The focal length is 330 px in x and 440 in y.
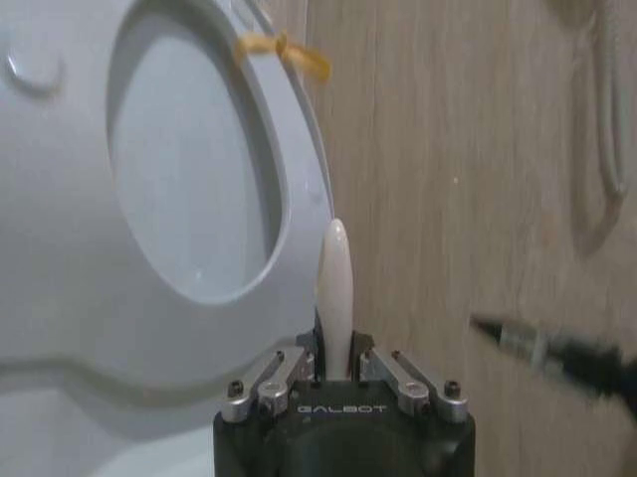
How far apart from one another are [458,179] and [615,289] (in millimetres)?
273

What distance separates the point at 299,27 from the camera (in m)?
0.96

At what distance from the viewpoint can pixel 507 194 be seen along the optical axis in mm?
567

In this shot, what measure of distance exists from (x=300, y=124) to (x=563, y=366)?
1.254 feet

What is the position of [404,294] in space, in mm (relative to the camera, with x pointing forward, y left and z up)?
(672, -181, -80)

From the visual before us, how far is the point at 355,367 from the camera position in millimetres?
174

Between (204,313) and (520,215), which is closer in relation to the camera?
(204,313)

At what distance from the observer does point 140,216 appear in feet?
1.08

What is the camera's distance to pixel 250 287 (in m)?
0.34

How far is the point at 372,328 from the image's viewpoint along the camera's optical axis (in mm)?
713

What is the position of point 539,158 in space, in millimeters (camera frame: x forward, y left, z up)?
(540, -379, 110)

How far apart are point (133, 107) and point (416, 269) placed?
1.743 ft

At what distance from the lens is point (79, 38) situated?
0.877ft

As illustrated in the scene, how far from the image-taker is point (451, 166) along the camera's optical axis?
2.102ft

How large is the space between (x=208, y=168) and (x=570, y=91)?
0.58 metres

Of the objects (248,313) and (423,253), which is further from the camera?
(423,253)

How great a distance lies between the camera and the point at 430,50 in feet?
2.31

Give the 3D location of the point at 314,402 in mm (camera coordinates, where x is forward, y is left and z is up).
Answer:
(126, 2, -47)

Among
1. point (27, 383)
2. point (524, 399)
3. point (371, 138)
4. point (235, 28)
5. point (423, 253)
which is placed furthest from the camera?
point (371, 138)

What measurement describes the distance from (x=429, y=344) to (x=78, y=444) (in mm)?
551

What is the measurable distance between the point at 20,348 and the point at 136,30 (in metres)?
0.27

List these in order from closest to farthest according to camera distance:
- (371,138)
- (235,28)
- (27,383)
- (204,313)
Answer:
(27,383) → (204,313) → (235,28) → (371,138)

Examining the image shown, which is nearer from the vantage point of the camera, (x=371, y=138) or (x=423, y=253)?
(x=423, y=253)
